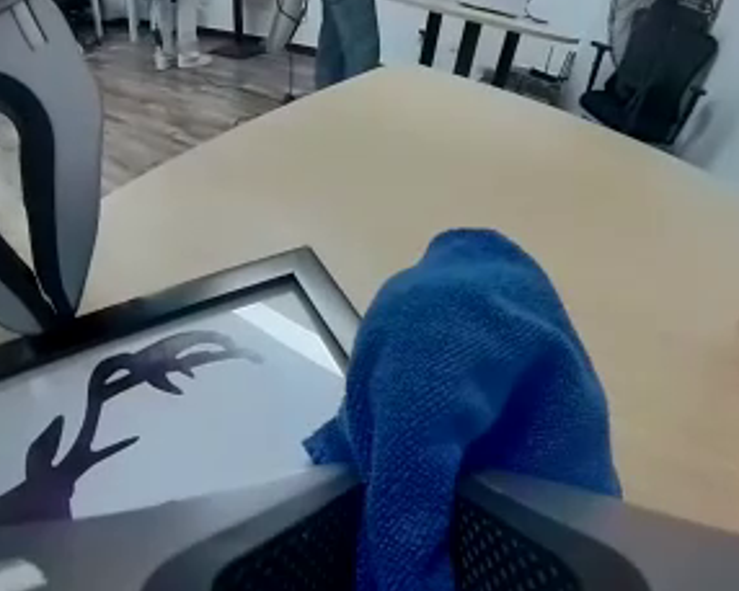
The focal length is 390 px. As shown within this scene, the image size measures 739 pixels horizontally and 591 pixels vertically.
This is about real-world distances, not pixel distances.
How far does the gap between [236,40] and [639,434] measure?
391.0 cm

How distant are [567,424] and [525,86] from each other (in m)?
2.552

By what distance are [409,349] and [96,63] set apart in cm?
397.6

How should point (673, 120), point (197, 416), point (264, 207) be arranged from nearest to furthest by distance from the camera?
1. point (197, 416)
2. point (264, 207)
3. point (673, 120)

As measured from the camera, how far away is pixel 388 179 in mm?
265

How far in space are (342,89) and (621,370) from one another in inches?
14.83

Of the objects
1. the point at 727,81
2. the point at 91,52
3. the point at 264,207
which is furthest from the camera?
the point at 91,52

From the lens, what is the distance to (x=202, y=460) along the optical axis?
0.118 m

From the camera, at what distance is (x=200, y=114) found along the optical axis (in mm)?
2025

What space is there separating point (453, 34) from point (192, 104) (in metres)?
1.637

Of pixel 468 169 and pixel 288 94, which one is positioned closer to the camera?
pixel 468 169

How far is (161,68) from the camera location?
2.571 metres

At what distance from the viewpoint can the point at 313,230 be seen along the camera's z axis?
0.216m

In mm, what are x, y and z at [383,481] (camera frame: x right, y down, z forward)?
(3, 45, 90)

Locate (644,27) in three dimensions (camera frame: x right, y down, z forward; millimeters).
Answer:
(1276, -1270, 1333)

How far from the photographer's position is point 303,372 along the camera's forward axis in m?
0.145

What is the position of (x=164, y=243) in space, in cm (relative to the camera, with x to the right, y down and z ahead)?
(-11.0, -2.7, 19.7)

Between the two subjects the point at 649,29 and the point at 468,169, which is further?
the point at 649,29

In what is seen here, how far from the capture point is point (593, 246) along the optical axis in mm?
238

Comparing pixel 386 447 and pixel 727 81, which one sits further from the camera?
pixel 727 81

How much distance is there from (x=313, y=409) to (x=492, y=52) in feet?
8.053

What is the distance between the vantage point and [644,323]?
19.2cm

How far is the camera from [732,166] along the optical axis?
1.148 m
